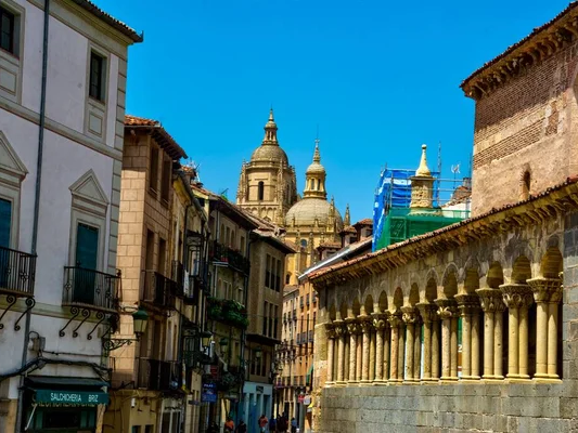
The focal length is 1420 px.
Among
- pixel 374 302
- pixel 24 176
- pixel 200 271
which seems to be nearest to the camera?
pixel 24 176

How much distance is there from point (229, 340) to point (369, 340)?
2773 centimetres

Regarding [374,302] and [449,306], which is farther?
[374,302]

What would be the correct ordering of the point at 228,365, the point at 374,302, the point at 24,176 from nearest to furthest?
1. the point at 24,176
2. the point at 374,302
3. the point at 228,365

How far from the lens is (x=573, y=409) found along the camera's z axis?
2417 cm

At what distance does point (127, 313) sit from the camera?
37.6 m

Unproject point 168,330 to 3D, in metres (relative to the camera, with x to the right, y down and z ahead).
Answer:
(-3.74, 3.55, 44.03)

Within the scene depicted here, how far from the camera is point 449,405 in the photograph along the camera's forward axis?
104 ft

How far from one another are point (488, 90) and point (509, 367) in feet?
32.7

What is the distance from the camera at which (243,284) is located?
2749 inches

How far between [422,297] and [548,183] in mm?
4849

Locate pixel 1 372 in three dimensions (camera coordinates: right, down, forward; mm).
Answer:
(-5010, 2732, 24721)

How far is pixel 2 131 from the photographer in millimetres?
24767

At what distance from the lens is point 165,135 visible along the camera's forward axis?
39.1 metres

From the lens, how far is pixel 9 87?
82.2 feet

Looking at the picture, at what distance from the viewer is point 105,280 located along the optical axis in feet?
92.9

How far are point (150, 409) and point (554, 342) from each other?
56.5ft

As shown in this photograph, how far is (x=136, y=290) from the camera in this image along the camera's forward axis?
126 ft

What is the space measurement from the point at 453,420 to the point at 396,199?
81.8 ft

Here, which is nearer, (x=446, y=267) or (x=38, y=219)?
(x=38, y=219)

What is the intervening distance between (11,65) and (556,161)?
479 inches

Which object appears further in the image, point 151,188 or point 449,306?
point 151,188

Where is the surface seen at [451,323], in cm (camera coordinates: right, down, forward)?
(377, 248, 3279)
